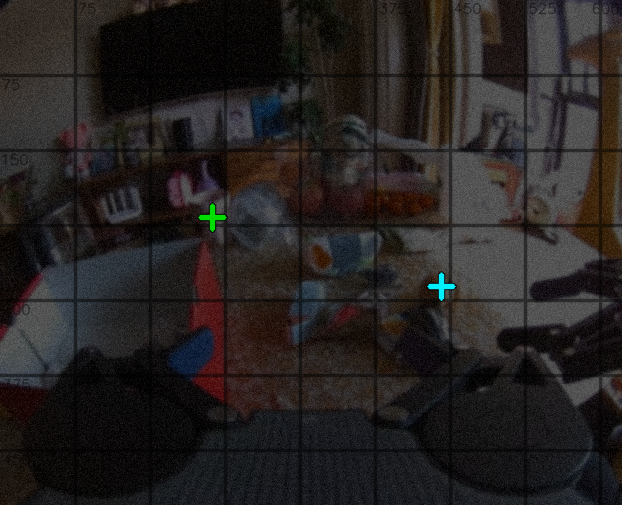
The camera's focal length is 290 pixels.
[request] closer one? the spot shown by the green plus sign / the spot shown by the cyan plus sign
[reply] For the spot shown by the green plus sign versus the spot shown by the cyan plus sign, closer to the camera is the spot shown by the cyan plus sign.
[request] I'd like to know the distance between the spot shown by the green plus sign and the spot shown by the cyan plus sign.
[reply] The distance separating the spot shown by the green plus sign and the spot shown by the cyan plus sign is roughly 15.0 inches.
